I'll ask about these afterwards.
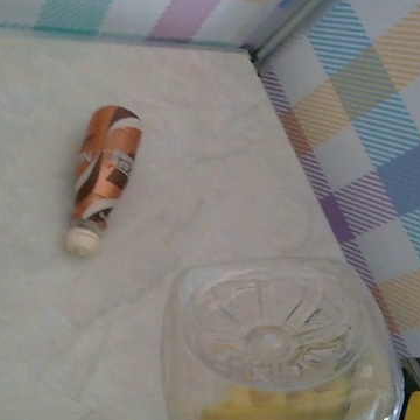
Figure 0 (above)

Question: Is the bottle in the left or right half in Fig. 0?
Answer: Left

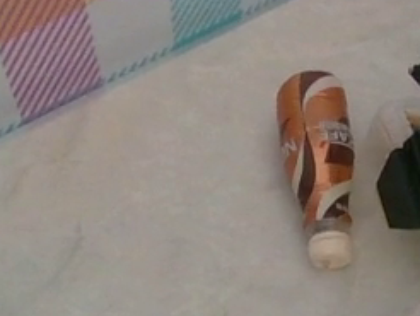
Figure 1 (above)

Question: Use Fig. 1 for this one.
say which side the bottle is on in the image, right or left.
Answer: Right

